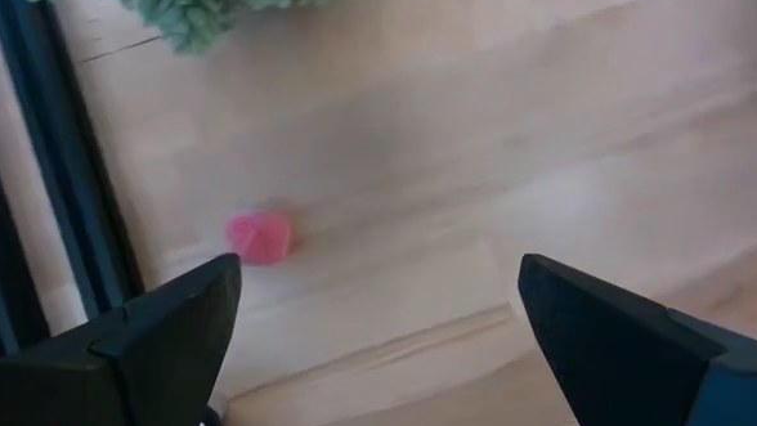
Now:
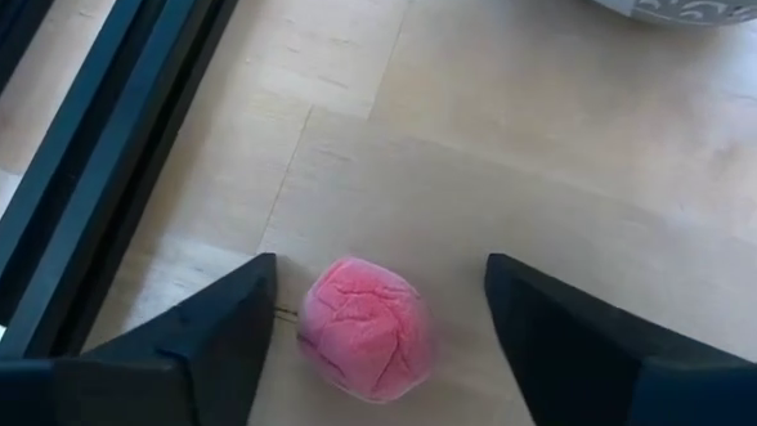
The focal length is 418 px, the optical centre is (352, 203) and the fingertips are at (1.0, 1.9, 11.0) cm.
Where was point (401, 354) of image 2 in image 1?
[266, 238]
